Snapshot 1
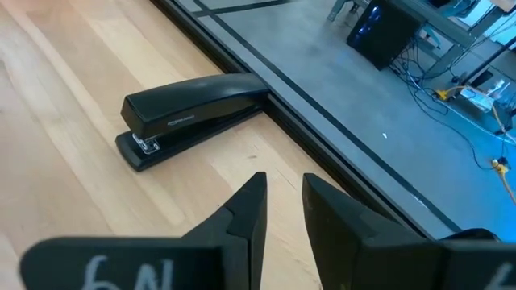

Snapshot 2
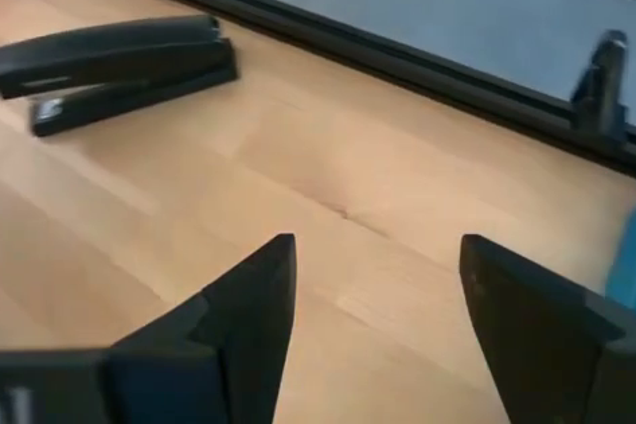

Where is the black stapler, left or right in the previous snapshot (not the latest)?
Left
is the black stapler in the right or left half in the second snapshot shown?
Left
